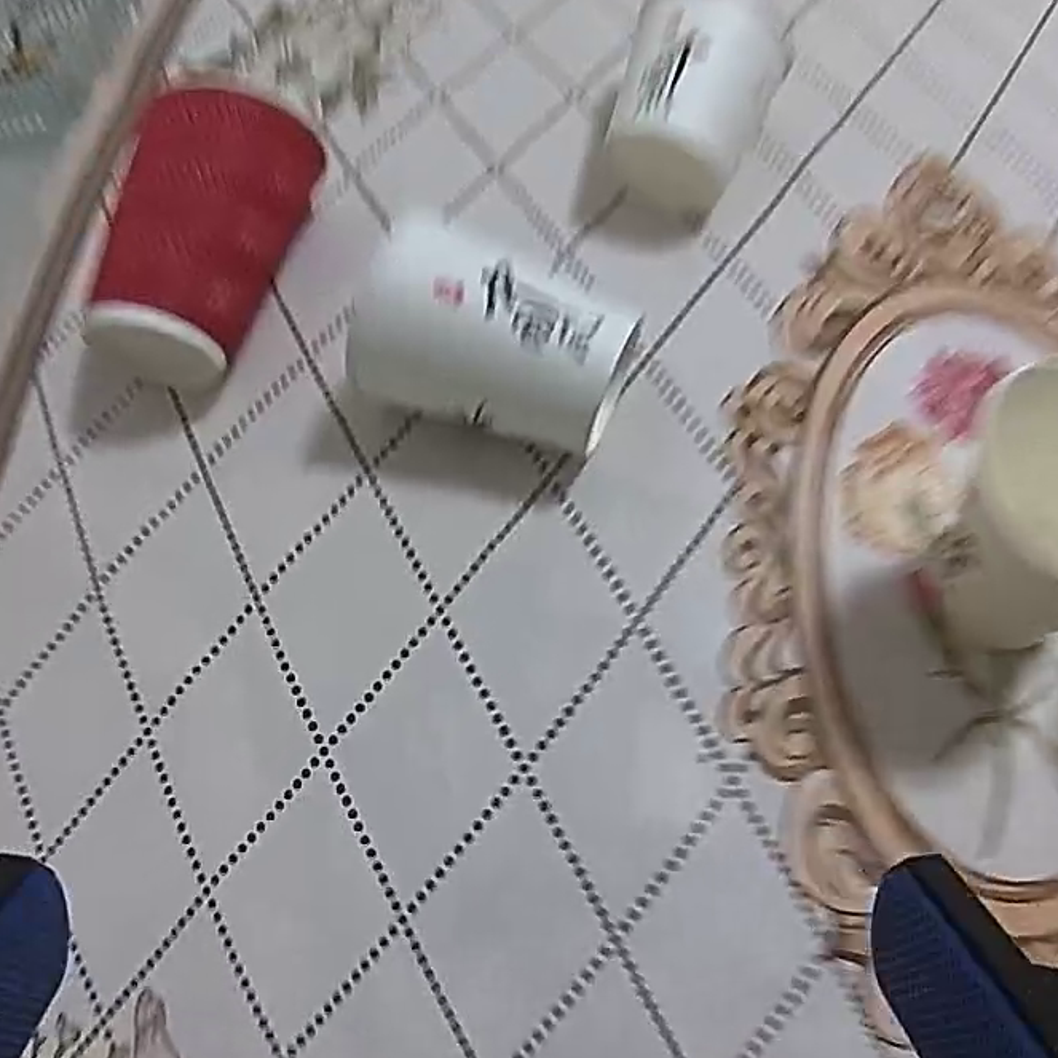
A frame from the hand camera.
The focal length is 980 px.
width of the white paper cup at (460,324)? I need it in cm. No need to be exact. That'd be about 6 cm.
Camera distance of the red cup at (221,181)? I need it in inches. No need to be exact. That's 14 in.
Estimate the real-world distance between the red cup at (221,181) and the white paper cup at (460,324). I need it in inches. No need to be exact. approx 5 in
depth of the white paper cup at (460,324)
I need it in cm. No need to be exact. The white paper cup at (460,324) sits about 31 cm away.
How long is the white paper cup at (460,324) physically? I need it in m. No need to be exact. About 0.09 m.
